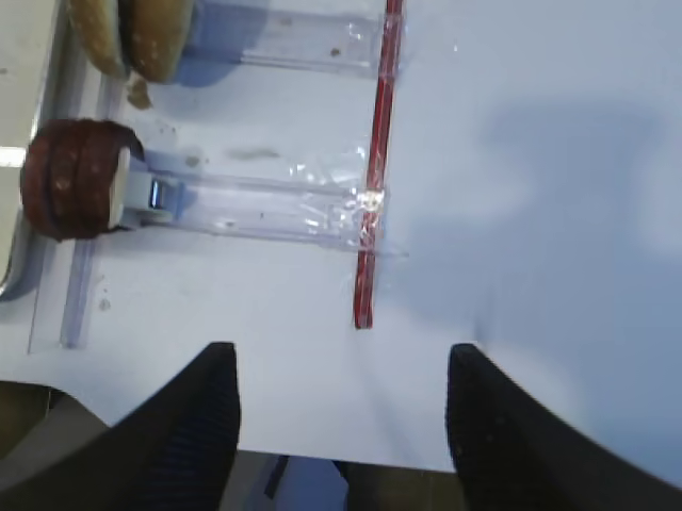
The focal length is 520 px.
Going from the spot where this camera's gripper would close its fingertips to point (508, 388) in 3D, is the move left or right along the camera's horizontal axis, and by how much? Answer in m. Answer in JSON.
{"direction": "right", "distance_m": 0.030}

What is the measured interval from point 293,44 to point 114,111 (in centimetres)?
11.6

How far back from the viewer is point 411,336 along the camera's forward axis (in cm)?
30.2

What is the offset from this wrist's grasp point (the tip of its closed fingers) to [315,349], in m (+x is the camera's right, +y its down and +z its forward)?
(-0.016, 0.031, 0.183)

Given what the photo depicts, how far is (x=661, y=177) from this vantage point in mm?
308

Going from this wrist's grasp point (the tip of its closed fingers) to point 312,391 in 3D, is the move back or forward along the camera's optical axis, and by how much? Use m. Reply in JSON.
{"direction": "forward", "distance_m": 0.180}

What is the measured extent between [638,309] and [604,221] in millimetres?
53

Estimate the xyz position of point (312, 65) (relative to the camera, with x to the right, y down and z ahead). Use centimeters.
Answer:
(-1.9, -10.7, 32.0)

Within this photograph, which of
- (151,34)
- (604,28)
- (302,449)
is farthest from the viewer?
(604,28)

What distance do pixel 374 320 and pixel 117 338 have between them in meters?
0.15

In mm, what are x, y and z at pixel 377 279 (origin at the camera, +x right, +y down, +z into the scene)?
(20, 24, 305)

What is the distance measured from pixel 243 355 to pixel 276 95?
157 millimetres

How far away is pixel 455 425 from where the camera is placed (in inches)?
4.21

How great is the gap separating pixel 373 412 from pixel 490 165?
0.16 m

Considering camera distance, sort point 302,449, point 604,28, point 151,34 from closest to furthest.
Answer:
point 151,34 → point 302,449 → point 604,28

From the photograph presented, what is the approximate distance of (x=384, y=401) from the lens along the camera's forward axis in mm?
298

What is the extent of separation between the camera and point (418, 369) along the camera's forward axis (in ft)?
0.98

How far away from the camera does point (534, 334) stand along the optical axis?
300mm

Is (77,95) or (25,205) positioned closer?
(25,205)

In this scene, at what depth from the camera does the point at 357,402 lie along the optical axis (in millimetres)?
298

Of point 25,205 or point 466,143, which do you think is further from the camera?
point 466,143

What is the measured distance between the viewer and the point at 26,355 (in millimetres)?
304

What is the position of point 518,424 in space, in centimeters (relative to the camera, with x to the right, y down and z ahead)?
(2.7, 2.9, 8.2)

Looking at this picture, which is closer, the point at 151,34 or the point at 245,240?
the point at 151,34

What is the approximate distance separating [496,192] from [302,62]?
5.57 inches

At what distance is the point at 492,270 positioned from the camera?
0.30 meters

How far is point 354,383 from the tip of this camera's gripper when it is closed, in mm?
187
